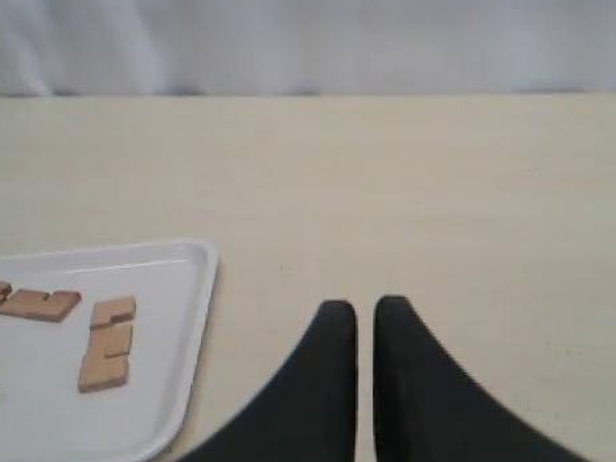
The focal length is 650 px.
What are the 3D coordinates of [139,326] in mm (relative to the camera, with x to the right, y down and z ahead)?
(-107, 61, 426)

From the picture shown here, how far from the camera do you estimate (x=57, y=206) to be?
0.571 metres

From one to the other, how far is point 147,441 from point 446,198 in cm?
28.6

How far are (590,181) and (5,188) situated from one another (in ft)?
1.673

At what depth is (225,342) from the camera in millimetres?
405

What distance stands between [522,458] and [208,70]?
2.342 ft

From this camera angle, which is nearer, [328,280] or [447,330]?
[447,330]

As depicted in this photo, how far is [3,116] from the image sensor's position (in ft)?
2.491

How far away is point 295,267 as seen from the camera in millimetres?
460

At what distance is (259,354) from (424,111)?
0.364m

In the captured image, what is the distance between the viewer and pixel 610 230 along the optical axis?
0.456 metres

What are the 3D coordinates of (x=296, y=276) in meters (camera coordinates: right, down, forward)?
(-0.008, 0.031, 0.452)

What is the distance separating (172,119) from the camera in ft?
2.321

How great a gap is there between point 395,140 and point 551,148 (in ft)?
0.461

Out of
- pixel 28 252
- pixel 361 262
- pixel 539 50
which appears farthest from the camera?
pixel 539 50

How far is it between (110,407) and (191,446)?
58mm

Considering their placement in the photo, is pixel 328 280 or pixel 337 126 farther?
pixel 337 126

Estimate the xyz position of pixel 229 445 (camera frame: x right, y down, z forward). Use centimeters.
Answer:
(-0.8, 2.3, 7.1)

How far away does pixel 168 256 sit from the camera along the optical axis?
48.5cm

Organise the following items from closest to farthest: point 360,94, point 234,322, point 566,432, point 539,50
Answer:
point 566,432 → point 234,322 → point 539,50 → point 360,94

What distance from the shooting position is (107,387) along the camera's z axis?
1.265 feet

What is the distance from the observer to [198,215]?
534 millimetres
